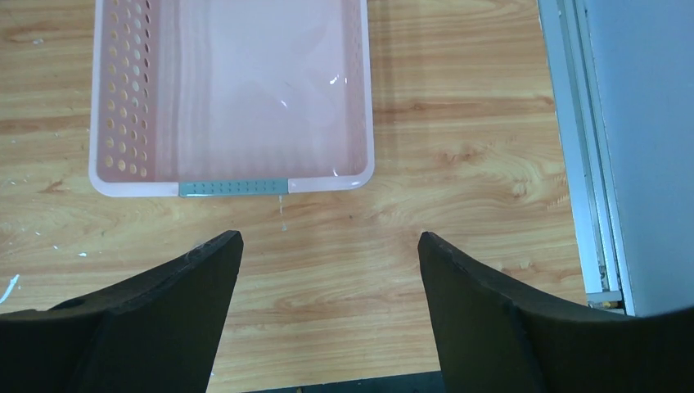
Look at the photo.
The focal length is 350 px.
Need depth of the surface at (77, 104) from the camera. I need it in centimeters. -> 34.1 centimeters
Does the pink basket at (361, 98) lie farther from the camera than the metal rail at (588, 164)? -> nope
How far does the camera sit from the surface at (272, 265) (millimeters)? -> 333 millimeters
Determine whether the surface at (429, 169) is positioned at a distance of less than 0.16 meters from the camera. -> nope
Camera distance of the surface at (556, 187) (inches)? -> 14.0 inches
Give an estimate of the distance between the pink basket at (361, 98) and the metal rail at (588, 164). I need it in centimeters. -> 28.6 centimeters
